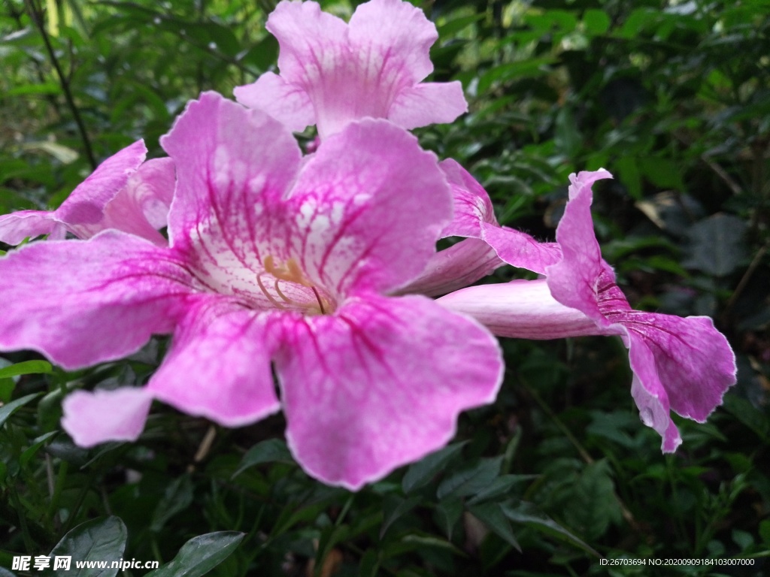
The camera is separated from the yellow stamen filament at [287, 277] by 10.7 centimetres.
The breadth of the petal at [381, 385] is about 2.7 centimetres.
The petal at [381, 385] appears at a camera distance of 8.1 centimetres.
